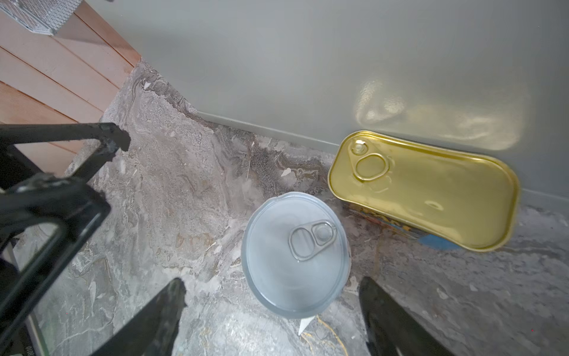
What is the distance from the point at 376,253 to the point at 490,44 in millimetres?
142

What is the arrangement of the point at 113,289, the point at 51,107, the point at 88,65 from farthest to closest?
the point at 88,65
the point at 51,107
the point at 113,289

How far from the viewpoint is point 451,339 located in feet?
0.44

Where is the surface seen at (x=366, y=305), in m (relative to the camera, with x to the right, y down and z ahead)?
(0.044, 0.056, 0.091)

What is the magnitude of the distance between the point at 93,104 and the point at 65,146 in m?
0.11

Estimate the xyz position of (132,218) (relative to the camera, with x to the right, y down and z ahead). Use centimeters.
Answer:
(-20.4, 6.1, 29.5)

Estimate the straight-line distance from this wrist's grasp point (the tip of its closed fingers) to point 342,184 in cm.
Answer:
8.9

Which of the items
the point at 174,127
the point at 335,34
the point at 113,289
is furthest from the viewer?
the point at 174,127

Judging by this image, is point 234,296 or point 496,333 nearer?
point 496,333

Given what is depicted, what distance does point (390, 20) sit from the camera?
8.2cm

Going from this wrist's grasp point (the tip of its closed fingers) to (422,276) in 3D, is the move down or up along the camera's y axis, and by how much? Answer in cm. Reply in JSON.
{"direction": "down", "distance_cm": 2.2}

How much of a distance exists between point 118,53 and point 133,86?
135 mm

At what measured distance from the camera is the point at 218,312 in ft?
0.65

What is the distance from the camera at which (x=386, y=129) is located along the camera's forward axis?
0.14 meters

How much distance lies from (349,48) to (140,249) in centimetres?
31.3

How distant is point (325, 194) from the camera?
7.86 inches

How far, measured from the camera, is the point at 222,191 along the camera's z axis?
249 millimetres

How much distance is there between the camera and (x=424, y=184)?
129 millimetres

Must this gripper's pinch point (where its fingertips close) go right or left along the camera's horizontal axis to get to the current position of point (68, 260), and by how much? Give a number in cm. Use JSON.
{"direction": "left", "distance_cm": 7.6}

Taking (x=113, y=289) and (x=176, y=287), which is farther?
(x=113, y=289)

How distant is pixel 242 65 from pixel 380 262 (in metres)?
0.18

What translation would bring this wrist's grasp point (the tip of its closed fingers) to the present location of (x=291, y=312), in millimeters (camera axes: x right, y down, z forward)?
(14, 29, 28)

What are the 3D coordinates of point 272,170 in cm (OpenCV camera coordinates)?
(0.2, -0.5, 23.3)

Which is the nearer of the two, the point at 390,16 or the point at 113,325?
the point at 390,16

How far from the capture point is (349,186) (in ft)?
0.48

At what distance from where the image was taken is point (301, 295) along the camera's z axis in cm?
12.4

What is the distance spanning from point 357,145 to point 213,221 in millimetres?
177
